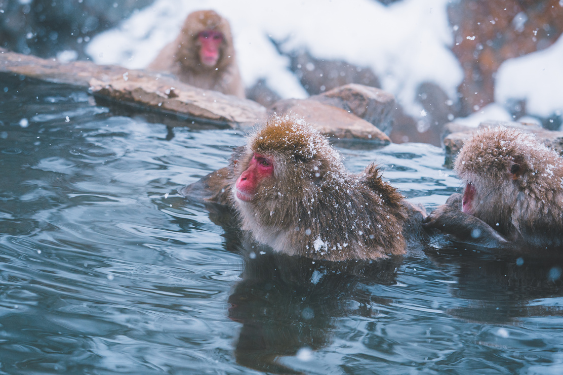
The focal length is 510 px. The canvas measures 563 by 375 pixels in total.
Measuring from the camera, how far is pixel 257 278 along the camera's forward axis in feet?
7.44

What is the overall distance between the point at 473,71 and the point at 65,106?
343 inches

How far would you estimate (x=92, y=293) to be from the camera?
184cm

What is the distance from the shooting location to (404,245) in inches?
109

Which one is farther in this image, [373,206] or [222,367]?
[373,206]

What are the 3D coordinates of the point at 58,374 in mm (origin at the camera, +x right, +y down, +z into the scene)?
(-585, 492, 1349)

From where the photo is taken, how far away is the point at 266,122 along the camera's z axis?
2718 millimetres

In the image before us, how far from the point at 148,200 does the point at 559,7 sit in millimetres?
10398

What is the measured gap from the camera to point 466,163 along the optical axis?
2974mm

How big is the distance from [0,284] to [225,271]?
885 millimetres

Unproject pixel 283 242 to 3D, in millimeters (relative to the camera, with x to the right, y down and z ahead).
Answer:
(9, 272, 2554)

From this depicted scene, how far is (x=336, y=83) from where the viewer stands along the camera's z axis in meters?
11.8

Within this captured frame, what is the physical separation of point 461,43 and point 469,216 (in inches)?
370

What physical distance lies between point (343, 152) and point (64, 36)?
962cm

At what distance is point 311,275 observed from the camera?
2373 millimetres

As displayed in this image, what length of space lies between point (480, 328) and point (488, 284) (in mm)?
654

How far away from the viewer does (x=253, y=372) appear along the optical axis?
1.43 m

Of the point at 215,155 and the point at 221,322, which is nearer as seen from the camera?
the point at 221,322

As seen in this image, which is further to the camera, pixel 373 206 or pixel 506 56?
pixel 506 56

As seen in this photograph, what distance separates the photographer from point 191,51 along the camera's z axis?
734cm

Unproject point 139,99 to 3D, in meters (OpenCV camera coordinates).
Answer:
(-1.65, -1.02, 5.96)

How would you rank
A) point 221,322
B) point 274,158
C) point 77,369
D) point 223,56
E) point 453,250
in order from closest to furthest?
point 77,369
point 221,322
point 274,158
point 453,250
point 223,56

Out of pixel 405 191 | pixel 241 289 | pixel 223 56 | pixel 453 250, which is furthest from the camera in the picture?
pixel 223 56
